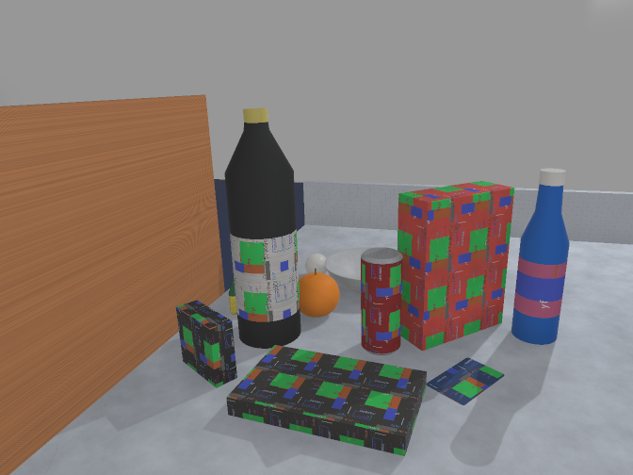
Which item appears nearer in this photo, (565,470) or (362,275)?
(565,470)

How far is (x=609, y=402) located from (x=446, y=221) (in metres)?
0.271

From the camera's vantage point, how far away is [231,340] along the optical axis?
1.903ft

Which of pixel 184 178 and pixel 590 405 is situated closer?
pixel 590 405

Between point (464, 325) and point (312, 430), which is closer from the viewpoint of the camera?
point (312, 430)

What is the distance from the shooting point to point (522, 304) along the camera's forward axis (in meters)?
0.641

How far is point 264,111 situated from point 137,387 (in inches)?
14.33

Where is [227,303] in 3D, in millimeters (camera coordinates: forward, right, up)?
(801, -144, -108)

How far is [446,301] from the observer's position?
0.635m

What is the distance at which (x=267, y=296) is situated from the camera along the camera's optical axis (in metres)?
0.639

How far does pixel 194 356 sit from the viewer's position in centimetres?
60.7

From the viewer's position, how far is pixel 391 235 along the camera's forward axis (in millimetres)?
1123

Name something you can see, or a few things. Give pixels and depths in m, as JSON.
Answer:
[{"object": "card", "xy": [464, 381], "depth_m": 0.569}, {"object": "bottle", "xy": [263, 237], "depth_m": 0.614}, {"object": "box", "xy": [332, 398], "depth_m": 0.513}]

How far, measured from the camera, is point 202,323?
570 mm

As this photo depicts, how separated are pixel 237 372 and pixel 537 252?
0.407 meters

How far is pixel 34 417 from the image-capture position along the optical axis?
797 mm

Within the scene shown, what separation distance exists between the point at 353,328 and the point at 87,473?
14.57 inches

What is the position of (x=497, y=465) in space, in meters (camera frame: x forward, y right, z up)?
(0.445, 0.169, -0.212)
